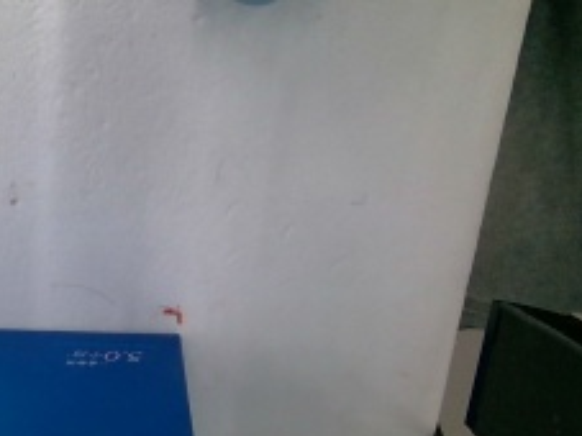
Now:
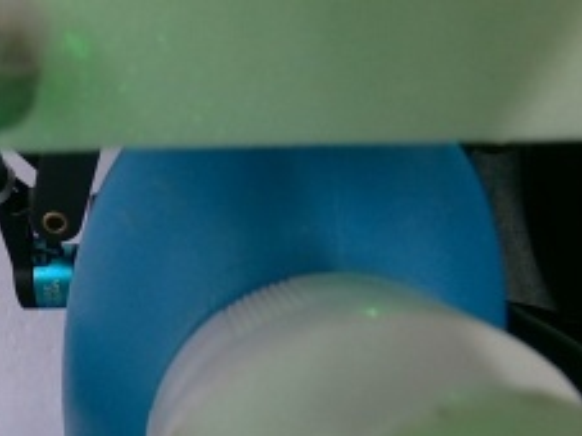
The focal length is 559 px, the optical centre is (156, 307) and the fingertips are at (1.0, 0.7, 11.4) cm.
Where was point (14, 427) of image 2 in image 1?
[48, 216]
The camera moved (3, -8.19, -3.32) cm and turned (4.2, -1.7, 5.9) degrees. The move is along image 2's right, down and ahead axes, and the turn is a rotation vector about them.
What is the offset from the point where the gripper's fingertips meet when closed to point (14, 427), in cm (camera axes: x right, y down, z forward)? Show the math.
Same point in image 1: (48, 216)
Lens distortion: small
With the camera's turn undone = (48, 216) rotated by (-4.2, 1.7, -5.9) degrees = (59, 268)
Shift in y = 268 - 427 = -159 px
Pixels from centre = 268 - 307 = -39 px
Depth = (focal length * move down - pixels from centre * move ahead) / shift = (559 * (-8.19) - (-39) * (-3.32)) / (-159) = (-4578.21 - 129.48) / (-159) = -4707.69 / (-159) = 29.6 cm
Right of the camera = (x - centre x) * depth / focal length = (14 - 156) * 29.6 / 559 = -7.5 cm
Down from the camera = (y - centre y) * depth / focal length = (427 - 307) * 29.6 / 559 = 6.4 cm
Offset = (right, down, depth) - fingertips = (-7.5, 6.4, 29.6) - (1.0, 0.7, 11.4) = (-8.5, 5.7, 18.2) cm
Between the fingers? no
